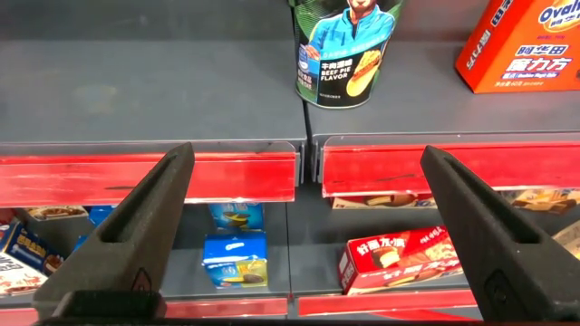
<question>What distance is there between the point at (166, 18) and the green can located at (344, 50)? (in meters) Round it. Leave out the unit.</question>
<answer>0.23</answer>
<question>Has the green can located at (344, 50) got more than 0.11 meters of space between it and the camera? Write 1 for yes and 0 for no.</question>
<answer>1</answer>
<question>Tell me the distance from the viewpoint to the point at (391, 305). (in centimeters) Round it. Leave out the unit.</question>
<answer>53</answer>
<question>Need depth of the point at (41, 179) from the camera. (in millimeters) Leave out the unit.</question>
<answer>208</answer>
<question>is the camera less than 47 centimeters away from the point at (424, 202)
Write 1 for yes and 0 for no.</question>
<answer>0</answer>
